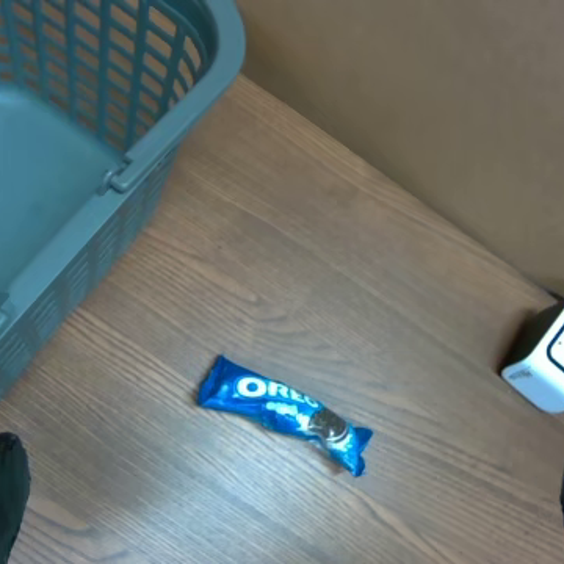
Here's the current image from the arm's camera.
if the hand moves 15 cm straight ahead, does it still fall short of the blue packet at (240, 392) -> Yes.
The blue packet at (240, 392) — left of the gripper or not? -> Yes.
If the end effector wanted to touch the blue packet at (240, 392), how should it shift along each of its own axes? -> Left by 5.0 cm; down by 25.2 cm; forward by 34.4 cm.
